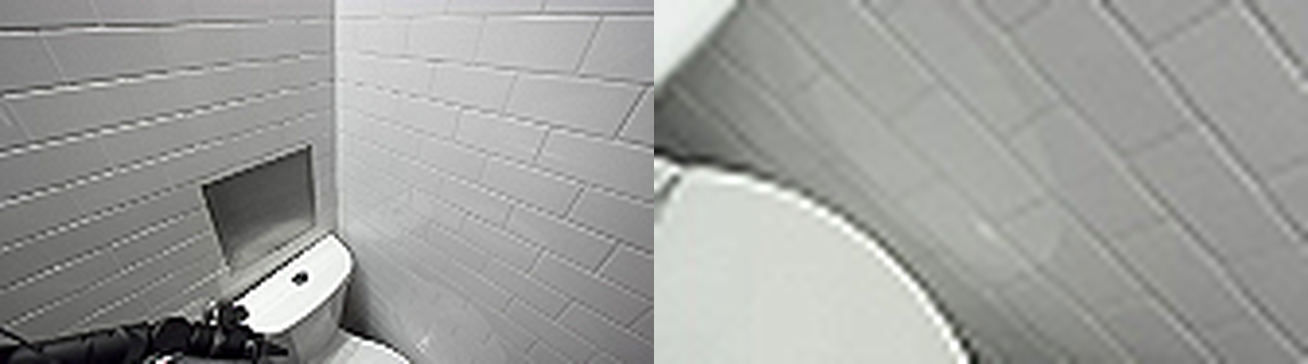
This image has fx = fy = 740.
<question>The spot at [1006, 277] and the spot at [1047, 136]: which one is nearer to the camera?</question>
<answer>the spot at [1047, 136]</answer>
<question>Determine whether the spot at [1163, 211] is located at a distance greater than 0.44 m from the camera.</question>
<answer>yes</answer>
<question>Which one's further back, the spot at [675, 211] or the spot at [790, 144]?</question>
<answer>the spot at [790, 144]</answer>
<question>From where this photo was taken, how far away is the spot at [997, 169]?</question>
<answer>0.720 m</answer>
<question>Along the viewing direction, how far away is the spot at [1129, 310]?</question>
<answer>0.795 m</answer>
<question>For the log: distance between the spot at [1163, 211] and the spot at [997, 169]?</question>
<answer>0.156 m</answer>
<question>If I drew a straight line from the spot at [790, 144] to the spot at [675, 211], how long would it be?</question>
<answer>0.173 m</answer>
